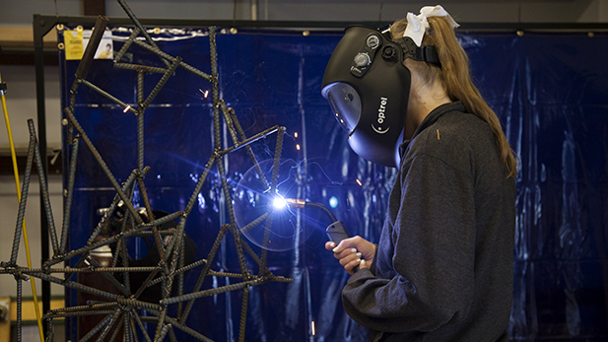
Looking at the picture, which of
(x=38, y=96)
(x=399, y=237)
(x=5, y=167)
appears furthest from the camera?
(x=5, y=167)

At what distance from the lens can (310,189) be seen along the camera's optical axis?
2383 millimetres

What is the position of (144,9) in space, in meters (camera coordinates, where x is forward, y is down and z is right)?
(3.01, -1.17, -1.15)

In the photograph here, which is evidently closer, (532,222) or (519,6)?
(532,222)

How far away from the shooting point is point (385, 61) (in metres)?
1.12

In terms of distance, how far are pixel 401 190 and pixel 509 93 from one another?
1.88 m

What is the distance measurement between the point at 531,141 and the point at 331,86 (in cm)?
179

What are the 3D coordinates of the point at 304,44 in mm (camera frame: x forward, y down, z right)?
(2400, -726, 6)

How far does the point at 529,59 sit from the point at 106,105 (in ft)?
8.03

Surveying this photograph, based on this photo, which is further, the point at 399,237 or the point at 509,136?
the point at 509,136

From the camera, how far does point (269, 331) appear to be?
7.83ft

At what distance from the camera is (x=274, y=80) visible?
2377 millimetres

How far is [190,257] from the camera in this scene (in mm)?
1952

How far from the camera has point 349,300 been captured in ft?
3.39

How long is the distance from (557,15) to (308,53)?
2.15 m

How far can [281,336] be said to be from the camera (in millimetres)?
2385

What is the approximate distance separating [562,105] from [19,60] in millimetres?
3509

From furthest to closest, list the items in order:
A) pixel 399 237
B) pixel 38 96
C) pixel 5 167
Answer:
pixel 5 167 > pixel 38 96 > pixel 399 237

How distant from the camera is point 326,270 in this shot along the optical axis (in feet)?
7.89

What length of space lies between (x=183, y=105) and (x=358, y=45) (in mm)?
1452

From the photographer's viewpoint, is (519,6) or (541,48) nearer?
(541,48)

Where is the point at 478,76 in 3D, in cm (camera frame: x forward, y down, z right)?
(246, -56, 103)

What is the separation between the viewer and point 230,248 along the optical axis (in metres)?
2.36
